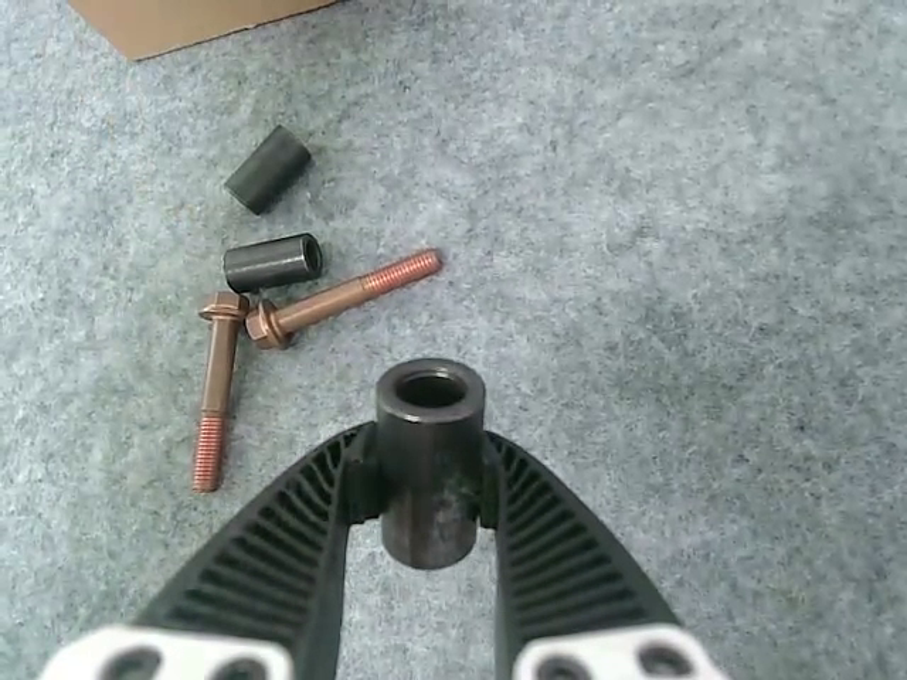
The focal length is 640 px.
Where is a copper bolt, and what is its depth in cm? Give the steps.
Location: (272, 326)
Edges: (249, 331), (435, 273)
Size in the image = √((435 − 249)² + (331 − 273)²) = 195 px
Real size ≈ 7.2 cm
Depth = focal length × real size ÷ size in the image = 640 × 7.2 ÷ 195 = 23.6 cm
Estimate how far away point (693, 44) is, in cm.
24.5
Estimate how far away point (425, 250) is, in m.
0.240
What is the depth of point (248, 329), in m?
0.236
